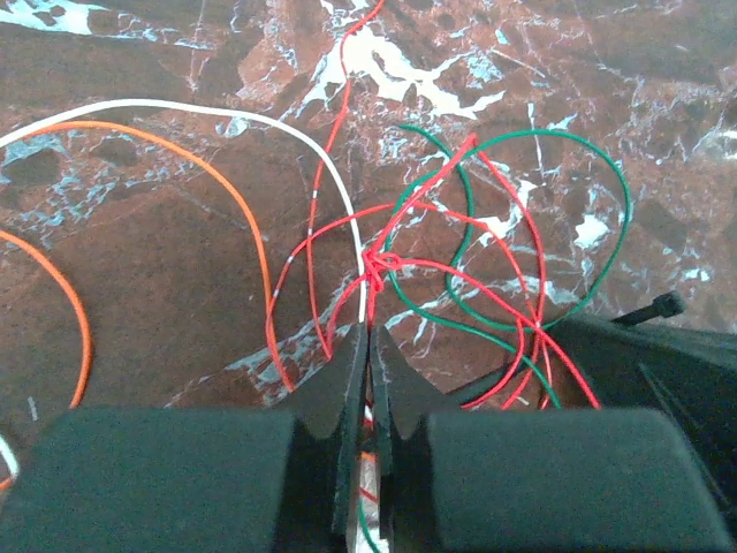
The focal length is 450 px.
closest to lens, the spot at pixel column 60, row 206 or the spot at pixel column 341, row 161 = the spot at pixel column 60, row 206
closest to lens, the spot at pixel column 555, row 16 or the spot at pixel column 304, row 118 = the spot at pixel column 304, row 118
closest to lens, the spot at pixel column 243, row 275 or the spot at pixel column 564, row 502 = the spot at pixel column 564, row 502
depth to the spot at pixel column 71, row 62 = 6.5 inches
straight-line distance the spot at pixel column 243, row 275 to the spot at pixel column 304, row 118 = 2.8 inches
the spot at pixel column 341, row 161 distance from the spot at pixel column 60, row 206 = 4.0 inches
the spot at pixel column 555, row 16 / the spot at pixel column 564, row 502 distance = 10.6 inches
